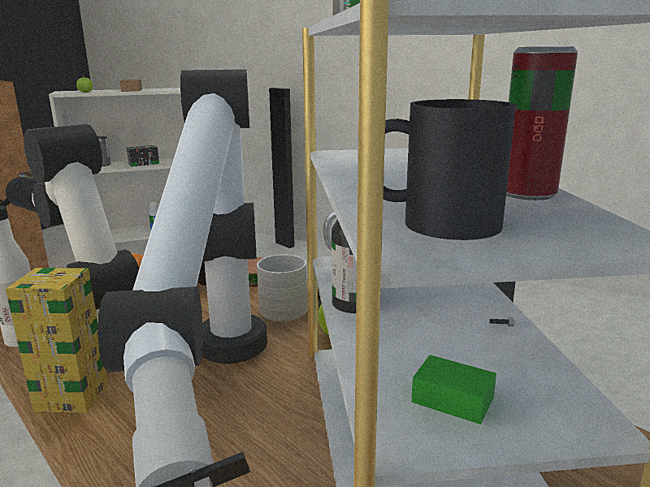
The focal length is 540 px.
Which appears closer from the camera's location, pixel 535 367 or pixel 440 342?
pixel 535 367

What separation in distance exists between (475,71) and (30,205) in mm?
828

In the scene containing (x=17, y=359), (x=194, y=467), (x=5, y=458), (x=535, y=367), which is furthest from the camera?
(x=5, y=458)

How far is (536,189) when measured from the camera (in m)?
0.493

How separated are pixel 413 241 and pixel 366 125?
123 mm

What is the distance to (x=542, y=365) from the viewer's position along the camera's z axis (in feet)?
1.735

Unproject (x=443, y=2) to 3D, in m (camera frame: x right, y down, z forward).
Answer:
(0.063, -0.129, 0.289)

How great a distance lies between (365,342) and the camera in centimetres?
34.6

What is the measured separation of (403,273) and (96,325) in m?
0.567

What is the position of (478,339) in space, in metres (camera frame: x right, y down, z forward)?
(0.163, 0.103, 0.577)

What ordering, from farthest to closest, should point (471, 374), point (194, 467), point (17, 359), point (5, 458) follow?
point (5, 458) > point (17, 359) > point (471, 374) > point (194, 467)

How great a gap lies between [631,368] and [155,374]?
258.5 cm

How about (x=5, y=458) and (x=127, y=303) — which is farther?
(x=5, y=458)

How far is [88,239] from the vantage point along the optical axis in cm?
82.1

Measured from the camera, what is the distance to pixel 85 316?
72.8cm

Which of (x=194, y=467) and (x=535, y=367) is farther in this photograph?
(x=535, y=367)

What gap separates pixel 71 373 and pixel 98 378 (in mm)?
60

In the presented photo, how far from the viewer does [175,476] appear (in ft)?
1.427

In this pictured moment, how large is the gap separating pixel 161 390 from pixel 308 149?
15.33 inches

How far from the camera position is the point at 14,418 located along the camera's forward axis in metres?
2.195

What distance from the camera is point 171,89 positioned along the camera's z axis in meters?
2.285

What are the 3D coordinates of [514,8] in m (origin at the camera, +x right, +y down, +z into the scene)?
(0.103, -0.128, 0.294)

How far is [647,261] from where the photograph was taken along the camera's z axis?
35.7 centimetres
